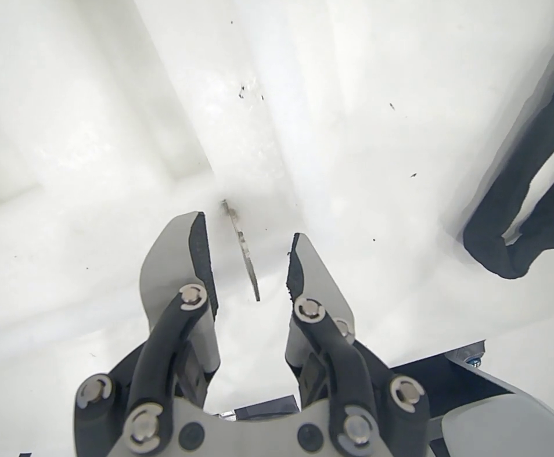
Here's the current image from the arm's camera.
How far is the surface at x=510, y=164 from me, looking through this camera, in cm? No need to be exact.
~18 centimetres
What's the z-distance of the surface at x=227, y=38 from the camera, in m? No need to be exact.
~0.12 metres
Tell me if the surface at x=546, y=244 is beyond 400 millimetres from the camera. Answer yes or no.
no
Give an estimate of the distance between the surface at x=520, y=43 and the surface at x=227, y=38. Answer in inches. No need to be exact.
~6 inches
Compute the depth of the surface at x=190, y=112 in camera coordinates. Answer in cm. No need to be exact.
~13 centimetres
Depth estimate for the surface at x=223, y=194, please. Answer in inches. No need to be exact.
~6 inches
